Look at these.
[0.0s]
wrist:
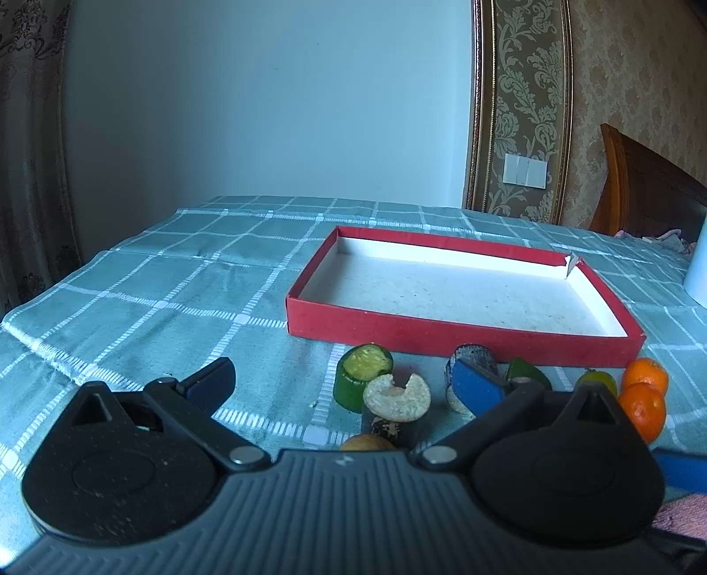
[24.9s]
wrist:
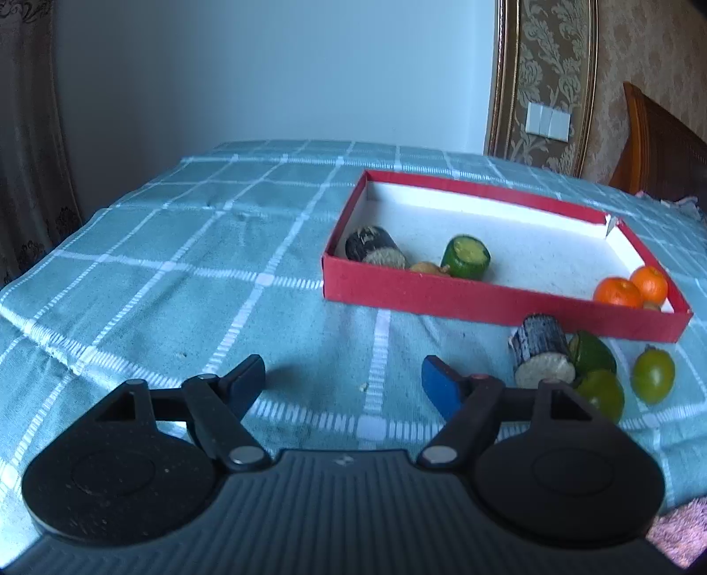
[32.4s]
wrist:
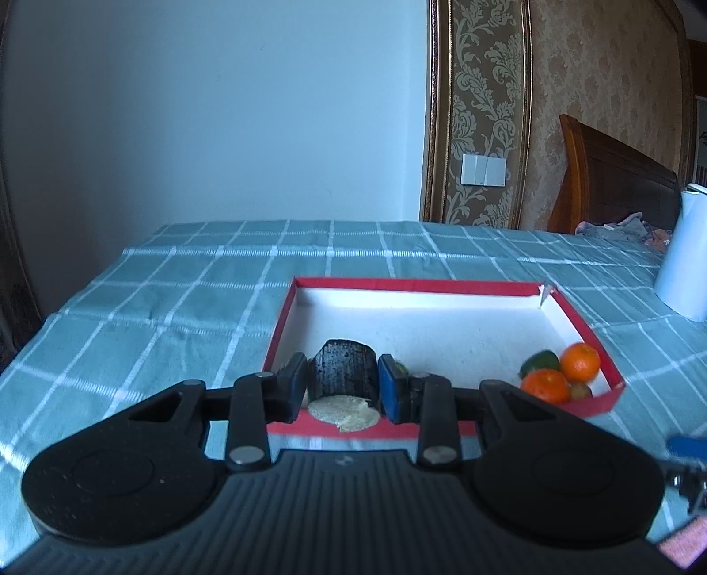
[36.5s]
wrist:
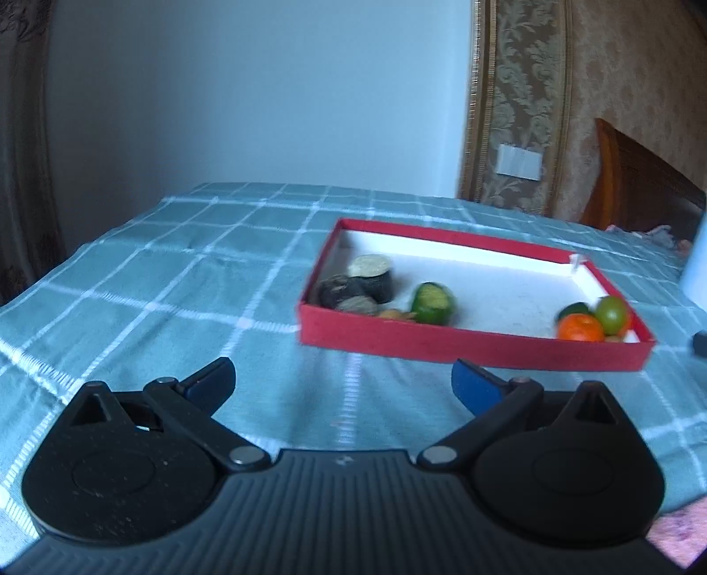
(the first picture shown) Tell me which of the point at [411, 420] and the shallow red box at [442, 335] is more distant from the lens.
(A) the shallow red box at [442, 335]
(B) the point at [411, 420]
(A) the shallow red box at [442, 335]

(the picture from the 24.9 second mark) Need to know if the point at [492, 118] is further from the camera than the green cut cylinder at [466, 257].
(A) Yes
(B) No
(A) Yes

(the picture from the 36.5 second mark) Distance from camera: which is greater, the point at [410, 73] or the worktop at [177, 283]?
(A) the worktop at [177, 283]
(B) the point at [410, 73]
(B) the point at [410, 73]

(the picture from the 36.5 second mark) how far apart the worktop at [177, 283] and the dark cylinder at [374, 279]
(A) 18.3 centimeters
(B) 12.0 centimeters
(A) 18.3 centimeters

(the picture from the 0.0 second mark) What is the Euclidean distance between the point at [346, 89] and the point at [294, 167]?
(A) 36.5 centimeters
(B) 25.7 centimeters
(B) 25.7 centimeters

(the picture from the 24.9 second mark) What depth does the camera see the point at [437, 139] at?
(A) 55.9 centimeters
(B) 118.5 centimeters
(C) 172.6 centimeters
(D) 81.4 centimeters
(D) 81.4 centimeters

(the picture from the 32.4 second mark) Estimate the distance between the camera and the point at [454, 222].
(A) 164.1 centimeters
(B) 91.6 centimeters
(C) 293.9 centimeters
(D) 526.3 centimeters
(B) 91.6 centimeters

